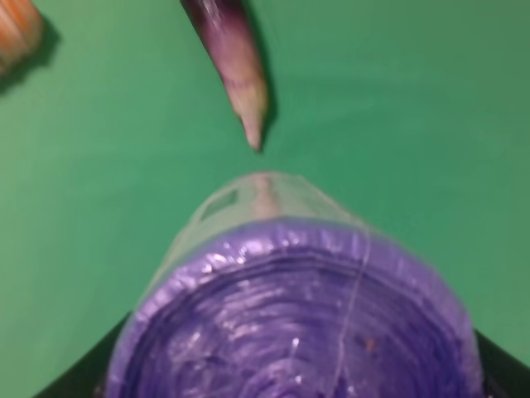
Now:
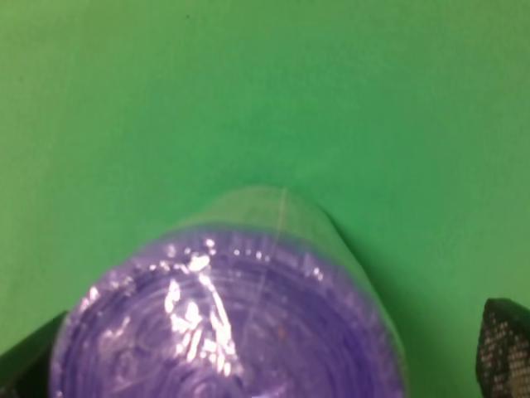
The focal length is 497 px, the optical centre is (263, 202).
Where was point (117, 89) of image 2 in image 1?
[152, 227]
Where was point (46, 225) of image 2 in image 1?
[99, 313]
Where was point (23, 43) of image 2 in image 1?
[98, 201]
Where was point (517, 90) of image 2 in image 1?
[394, 224]
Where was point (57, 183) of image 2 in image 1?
[109, 285]
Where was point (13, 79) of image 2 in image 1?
[89, 222]
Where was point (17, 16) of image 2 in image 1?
[96, 186]
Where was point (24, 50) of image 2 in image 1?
[98, 206]
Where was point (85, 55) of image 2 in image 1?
[135, 208]
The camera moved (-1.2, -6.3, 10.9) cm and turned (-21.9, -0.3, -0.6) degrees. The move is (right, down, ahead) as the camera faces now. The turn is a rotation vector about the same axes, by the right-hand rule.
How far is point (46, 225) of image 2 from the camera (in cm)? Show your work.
In image 1: (99, 313)
Lens distortion: small
Corrected for the turn = (99, 313) rotated by (21.9, 0.3, 0.6) degrees = (103, 119)
Parallax in y = 119 - 225 = -106 px
Pixels from centre = 119 - 202 = -83 px
Depth = (focal length × move down - pixels from centre × move ahead) / parallax = (497 × (-6.3) - (-83) × 10.9) / (-106) = (-3131.1 - (-904.7)) / (-106) = -2226.4 / (-106) = 21.0 cm
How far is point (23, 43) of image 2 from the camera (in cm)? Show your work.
In image 1: (98, 201)
Lens distortion: small
Corrected for the turn = (98, 201) rotated by (21.9, 0.3, 0.6) degrees = (89, -1)
Parallax in x = 89 - 23 = 66 px
Pixels from centre = 89 - 263 = -174 px
Depth = (focal length × move right - pixels from centre × move ahead) / parallax = (497 × (-1.2) - (-174) × 10.9) / 66 = (-596.4 - (-1896.6)) / 66 = 1300.2 / 66 = 19.7 cm
